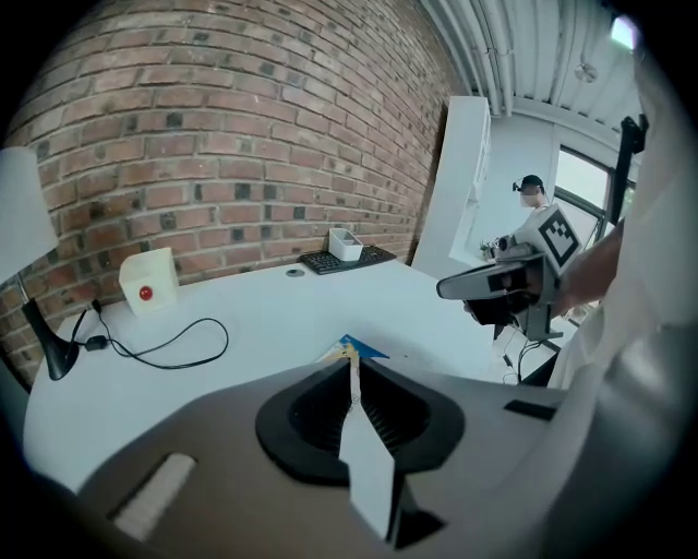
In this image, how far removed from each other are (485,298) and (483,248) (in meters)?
1.591

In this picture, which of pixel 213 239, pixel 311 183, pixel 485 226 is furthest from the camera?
pixel 485 226

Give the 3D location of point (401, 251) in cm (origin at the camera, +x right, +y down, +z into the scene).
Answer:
(37.7, -18.8, 118.0)

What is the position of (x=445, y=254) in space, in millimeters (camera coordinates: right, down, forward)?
(658, -154, 1050)

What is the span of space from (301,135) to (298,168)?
0.332 ft

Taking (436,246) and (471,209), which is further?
(471,209)

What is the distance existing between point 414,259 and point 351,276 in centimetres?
86.0

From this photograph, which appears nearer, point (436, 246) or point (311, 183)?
point (311, 183)

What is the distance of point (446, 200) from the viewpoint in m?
0.954

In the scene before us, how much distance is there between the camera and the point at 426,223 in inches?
42.92

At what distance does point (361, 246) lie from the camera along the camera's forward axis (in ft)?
1.996

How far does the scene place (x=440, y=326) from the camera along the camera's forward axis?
36.8 centimetres

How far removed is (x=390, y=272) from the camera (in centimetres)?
62.7

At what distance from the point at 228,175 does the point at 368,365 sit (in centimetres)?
49.4

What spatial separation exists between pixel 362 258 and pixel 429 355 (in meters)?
0.453

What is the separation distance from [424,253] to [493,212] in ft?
3.997

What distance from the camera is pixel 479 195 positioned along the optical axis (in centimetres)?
124.2

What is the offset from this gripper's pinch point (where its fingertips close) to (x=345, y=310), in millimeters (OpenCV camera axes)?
(-21, 24, 265)

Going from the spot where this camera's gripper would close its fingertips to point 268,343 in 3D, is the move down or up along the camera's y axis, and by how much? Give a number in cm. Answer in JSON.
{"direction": "down", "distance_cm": 6.0}

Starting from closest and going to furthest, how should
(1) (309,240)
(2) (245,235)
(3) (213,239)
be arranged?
(3) (213,239)
(2) (245,235)
(1) (309,240)

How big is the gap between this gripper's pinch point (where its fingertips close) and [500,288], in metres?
0.167

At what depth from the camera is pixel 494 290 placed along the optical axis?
15.0 centimetres

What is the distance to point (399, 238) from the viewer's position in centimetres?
107.0

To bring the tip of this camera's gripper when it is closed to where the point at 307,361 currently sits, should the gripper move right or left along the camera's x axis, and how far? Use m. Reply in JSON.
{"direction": "left", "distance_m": 0.077}

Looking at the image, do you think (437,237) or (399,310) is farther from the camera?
(437,237)

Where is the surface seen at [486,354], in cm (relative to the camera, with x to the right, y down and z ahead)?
(31.2, 17.7, 29.4)

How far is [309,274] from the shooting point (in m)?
0.502
